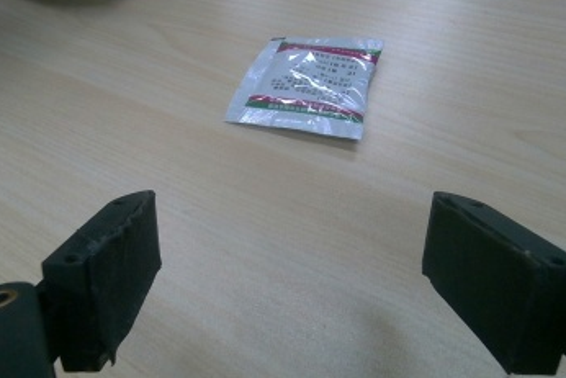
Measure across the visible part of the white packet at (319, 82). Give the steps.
Actual size ≈ 6.6 cm
Endpoints: (248, 73), (366, 89)
Size in pixels = √((366 - 248)² + (89 - 73)²) = 119 px
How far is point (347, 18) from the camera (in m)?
0.24
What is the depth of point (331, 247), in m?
0.14
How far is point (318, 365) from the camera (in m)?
0.11
